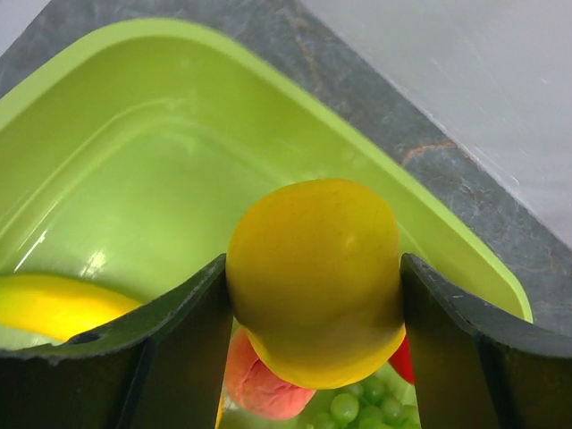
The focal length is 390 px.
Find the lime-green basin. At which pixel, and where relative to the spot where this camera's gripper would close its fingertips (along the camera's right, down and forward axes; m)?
(75, 161), offset (-0.134, -0.049, 0.086)

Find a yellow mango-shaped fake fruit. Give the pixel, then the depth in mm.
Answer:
[315,269], 117 mm

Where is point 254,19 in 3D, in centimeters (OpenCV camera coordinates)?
(-2.4, -15.0, 30.1)

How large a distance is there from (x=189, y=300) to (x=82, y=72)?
0.448 ft

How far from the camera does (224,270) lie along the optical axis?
0.13 metres

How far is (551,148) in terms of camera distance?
0.33 meters

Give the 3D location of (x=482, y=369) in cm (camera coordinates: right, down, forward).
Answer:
(3.8, 3.0, 7.1)

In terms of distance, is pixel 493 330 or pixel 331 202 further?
pixel 331 202

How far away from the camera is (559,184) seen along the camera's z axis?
14.39 inches

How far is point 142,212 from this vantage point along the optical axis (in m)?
0.26

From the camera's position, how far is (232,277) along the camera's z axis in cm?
12.9

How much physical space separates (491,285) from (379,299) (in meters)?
0.20

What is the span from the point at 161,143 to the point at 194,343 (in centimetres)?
18.8

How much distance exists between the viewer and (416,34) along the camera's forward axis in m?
0.29

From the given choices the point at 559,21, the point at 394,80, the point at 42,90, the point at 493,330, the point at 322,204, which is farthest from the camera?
the point at 394,80

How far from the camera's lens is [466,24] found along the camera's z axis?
0.27m

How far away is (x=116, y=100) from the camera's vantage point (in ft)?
0.74

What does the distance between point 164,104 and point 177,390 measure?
20.0 centimetres
